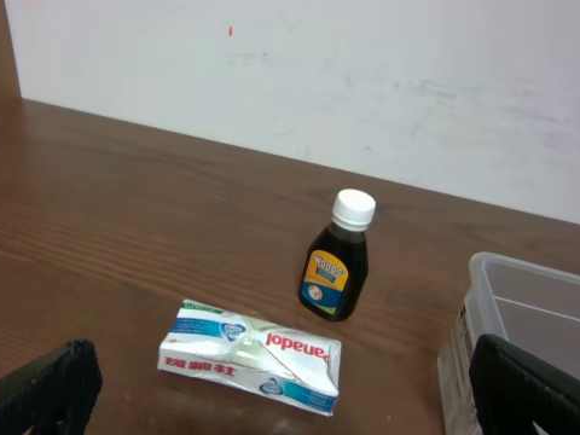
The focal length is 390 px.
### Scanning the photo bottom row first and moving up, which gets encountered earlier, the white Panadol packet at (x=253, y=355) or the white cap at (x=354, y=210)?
The white Panadol packet.

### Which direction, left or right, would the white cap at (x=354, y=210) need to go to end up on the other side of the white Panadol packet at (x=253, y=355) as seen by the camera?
Left.

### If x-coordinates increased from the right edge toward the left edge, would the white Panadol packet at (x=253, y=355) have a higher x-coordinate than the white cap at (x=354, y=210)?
Yes.

